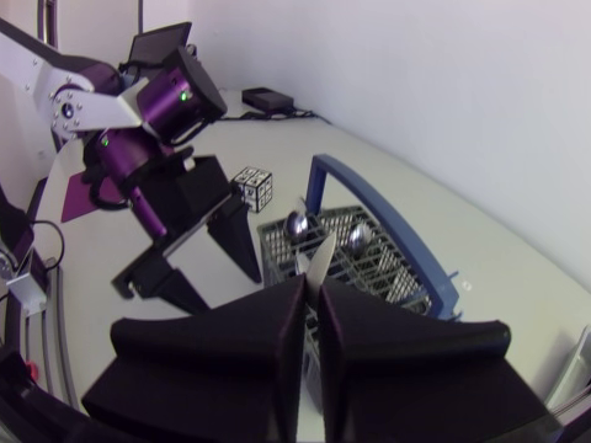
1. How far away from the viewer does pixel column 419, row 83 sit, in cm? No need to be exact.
Around 62 centimeters.
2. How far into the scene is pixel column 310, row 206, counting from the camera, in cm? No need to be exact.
About 33 centimeters.
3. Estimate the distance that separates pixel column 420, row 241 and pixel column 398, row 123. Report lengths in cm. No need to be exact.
It's about 66 centimeters.
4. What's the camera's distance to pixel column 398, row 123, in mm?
It's 733 millimeters away.
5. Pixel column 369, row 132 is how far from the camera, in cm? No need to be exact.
Pixel column 369, row 132 sits about 83 centimeters away.
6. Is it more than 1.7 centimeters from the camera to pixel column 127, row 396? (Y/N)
Y
